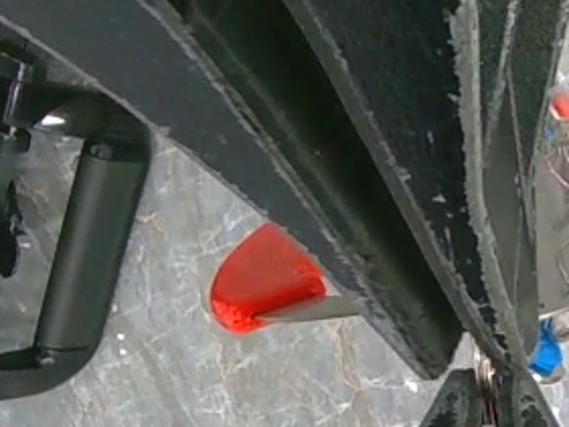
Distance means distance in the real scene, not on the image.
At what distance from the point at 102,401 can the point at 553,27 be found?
347 millimetres

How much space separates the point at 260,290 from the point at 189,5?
9.5 cm

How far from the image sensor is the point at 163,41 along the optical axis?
0.09 m

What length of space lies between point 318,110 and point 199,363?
1.061ft

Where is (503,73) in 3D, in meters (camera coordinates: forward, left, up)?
(0.114, -0.029, 0.019)

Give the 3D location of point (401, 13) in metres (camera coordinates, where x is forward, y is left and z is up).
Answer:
(0.080, -0.011, 0.018)

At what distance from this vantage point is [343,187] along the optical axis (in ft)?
0.34

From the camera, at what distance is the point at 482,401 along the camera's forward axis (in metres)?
0.12

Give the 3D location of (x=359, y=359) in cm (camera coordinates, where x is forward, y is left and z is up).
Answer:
(38.9, -3.3, -6.4)

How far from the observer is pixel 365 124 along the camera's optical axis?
0.304ft

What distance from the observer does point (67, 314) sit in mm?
394

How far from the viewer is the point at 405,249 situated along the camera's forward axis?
4.55 inches

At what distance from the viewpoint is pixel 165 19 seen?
0.08m

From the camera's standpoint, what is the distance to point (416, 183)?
0.10 metres

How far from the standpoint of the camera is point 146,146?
381mm

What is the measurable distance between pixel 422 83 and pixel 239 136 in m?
0.02
